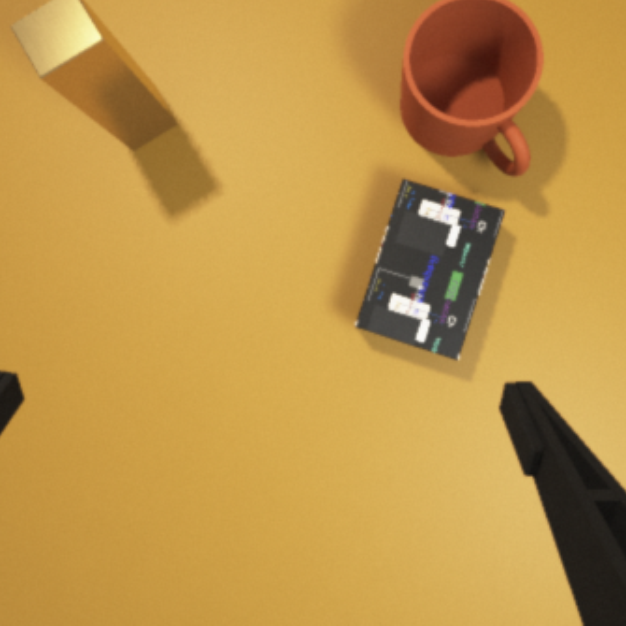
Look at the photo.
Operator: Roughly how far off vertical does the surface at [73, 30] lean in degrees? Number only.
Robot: 90
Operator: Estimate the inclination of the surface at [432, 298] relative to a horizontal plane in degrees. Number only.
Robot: 0
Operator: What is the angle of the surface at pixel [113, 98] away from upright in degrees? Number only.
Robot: 0
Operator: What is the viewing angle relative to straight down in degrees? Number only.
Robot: 5
